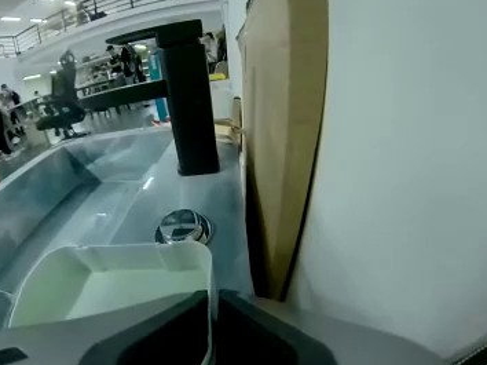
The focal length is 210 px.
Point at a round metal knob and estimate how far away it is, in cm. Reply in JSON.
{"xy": [183, 227], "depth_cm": 17.5}
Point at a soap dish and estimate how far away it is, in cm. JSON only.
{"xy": [113, 283], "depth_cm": 14.4}
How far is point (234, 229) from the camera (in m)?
0.176
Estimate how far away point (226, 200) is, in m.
0.213
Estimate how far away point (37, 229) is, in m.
0.385
